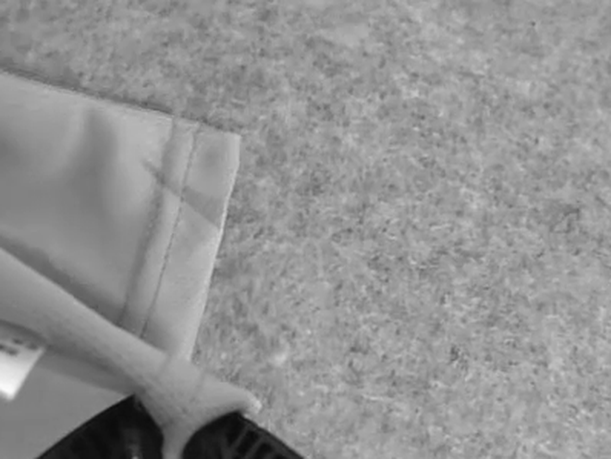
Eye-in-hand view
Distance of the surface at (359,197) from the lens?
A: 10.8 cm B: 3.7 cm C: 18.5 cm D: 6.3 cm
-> C
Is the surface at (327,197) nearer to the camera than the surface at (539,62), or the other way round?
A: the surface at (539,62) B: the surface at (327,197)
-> B
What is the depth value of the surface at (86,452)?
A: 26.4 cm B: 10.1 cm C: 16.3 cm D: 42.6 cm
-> B
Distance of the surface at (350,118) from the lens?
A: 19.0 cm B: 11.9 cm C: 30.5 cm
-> A
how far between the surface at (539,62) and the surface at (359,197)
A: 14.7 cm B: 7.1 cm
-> B
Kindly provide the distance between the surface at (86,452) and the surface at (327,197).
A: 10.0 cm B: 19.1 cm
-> A
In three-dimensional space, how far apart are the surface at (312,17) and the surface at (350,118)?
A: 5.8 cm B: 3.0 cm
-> B
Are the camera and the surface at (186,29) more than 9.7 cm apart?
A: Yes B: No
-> A
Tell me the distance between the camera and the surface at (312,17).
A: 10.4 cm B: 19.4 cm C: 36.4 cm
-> B
